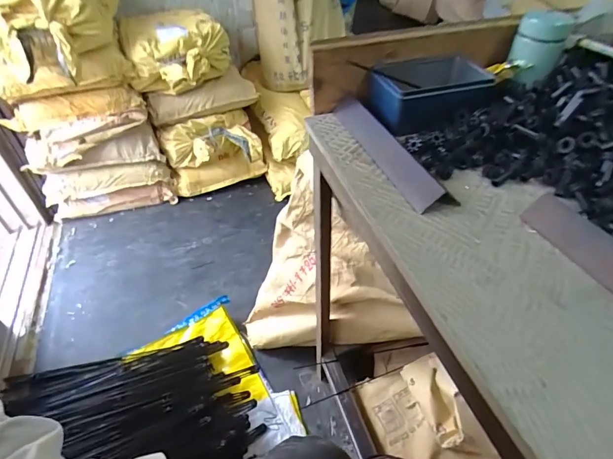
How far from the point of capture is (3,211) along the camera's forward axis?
1.63 meters

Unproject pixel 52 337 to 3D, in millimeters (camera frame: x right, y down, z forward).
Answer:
(-838, 356, 1286)

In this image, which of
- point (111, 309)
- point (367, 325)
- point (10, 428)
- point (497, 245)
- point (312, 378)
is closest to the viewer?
point (10, 428)

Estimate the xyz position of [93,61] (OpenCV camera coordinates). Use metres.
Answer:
(-0.814, -0.642, 1.490)

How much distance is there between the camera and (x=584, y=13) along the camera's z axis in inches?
23.52

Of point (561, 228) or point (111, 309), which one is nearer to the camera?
point (561, 228)

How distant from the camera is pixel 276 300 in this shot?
1057 mm

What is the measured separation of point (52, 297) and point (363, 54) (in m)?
1.35

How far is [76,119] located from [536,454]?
170.2 centimetres

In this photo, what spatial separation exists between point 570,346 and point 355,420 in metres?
0.74

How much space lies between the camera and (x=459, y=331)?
30.5cm

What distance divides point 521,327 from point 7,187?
6.153ft

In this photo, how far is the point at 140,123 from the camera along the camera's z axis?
1.55 meters

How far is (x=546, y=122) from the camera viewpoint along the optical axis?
1.539 feet

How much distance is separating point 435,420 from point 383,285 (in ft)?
1.09

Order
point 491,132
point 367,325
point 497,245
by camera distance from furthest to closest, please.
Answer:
point 367,325, point 491,132, point 497,245

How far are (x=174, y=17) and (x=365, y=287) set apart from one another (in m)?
1.49

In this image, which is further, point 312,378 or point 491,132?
point 312,378

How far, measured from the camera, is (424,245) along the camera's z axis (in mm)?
376

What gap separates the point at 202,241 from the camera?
1.60m

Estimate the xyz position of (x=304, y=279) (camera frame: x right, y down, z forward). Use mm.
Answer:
(-6, 125, 965)

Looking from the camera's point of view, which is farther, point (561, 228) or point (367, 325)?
point (367, 325)

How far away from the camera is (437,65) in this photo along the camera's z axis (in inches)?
22.89
